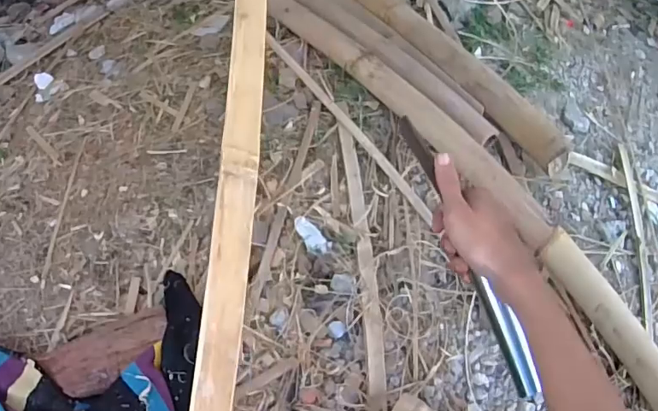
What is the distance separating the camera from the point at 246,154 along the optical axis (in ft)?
1.18

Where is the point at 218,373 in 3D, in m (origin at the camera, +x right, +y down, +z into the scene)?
(-0.066, 0.104, 0.309)

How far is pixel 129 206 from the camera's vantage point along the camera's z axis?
1086 mm

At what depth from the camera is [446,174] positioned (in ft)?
1.46

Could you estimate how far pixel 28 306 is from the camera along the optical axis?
3.164 feet

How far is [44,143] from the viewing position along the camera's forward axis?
1.21 metres

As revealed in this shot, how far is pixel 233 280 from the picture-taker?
32.9cm

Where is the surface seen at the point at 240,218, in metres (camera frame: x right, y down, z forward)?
(-0.058, 0.009, 0.343)

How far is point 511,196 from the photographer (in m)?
0.97

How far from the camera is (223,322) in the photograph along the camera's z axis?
31.9 cm

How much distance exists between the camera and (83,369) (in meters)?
0.82

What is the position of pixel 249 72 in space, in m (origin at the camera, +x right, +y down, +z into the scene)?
(-0.055, -0.099, 0.382)
